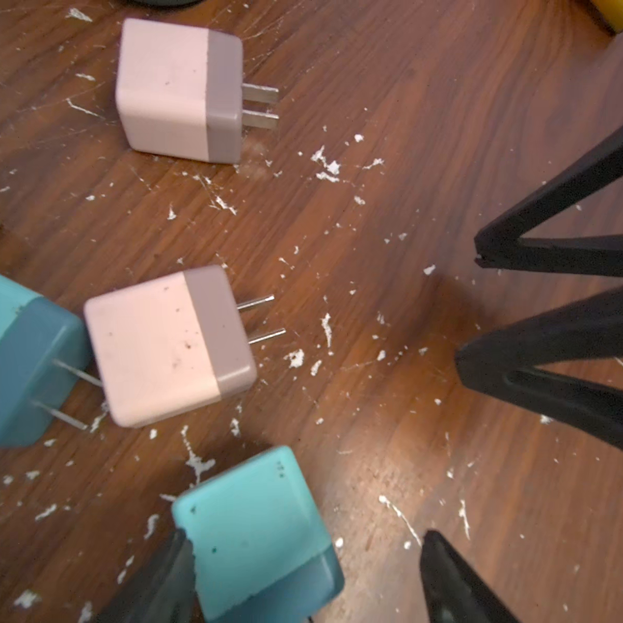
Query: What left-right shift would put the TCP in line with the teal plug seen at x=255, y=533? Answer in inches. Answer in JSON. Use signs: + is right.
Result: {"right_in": -0.5}
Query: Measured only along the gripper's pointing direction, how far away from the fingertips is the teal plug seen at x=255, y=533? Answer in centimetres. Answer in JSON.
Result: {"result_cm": 0.5}
